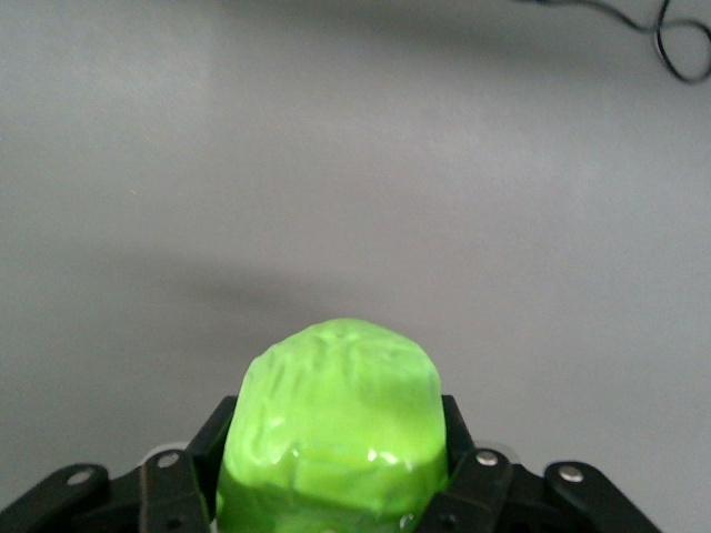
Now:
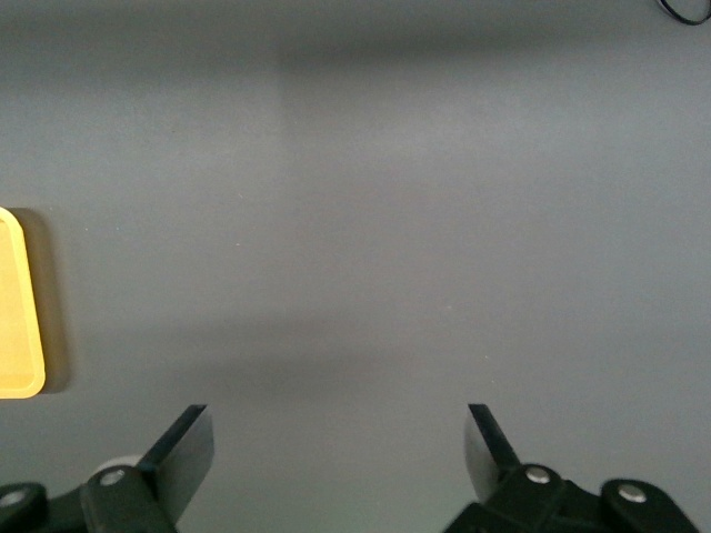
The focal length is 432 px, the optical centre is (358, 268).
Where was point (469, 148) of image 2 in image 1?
[411, 151]
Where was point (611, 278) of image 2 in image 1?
[530, 334]
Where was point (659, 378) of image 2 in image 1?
[553, 451]
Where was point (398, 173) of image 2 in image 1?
[326, 159]
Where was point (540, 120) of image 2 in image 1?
[497, 142]
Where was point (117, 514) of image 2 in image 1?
on the gripper
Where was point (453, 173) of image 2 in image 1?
[388, 175]
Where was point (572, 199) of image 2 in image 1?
[510, 238]
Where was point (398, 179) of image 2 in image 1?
[325, 165]
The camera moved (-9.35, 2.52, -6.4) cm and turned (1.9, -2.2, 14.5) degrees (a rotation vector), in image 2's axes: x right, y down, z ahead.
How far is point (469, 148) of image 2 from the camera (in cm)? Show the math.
Same point in image 1: (411, 151)
Lens distortion: small
Corrected for the turn = (411, 151) rotated by (-1.9, 2.2, -14.5) degrees = (398, 154)
Shift in x = 398 - 469 = -71 px
Pixels from centre = 398 - 358 = 40 px
Depth = (focal length · move right - pixels from centre · move ahead) / shift = (432 · (-9.35) - 40 · (-6.4)) / (-71) = (-4039.2 - (-256)) / (-71) = -3783.2 / (-71) = 53.3 cm
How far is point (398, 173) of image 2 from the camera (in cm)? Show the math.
Same point in image 1: (326, 159)
Lens distortion: small
Corrected for the turn = (326, 159) rotated by (-1.9, 2.2, -14.5) degrees = (318, 184)
Shift in x = 318 - 398 = -80 px
Pixels from centre = 318 - 358 = -40 px
Depth = (focal length · move right - pixels from centre · move ahead) / shift = (432 · (-9.35) - (-40) · (-6.4)) / (-80) = (-4039.2 - 256) / (-80) = -4295.2 / (-80) = 53.7 cm
